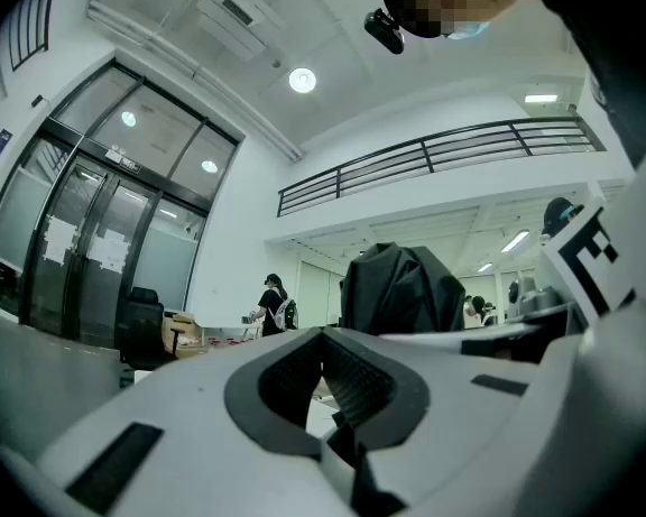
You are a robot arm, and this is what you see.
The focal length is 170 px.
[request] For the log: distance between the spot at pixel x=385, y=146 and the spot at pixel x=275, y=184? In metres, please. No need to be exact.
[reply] approx. 2.57 m
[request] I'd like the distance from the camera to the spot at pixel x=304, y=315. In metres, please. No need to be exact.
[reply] approx. 4.51 m
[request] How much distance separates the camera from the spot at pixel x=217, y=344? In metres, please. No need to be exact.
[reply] approx. 2.03 m
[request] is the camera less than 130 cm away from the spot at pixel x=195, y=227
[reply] no
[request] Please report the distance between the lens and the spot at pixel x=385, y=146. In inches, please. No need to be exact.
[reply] approx. 101 in
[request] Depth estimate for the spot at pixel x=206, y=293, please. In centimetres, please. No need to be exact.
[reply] approx. 242 cm
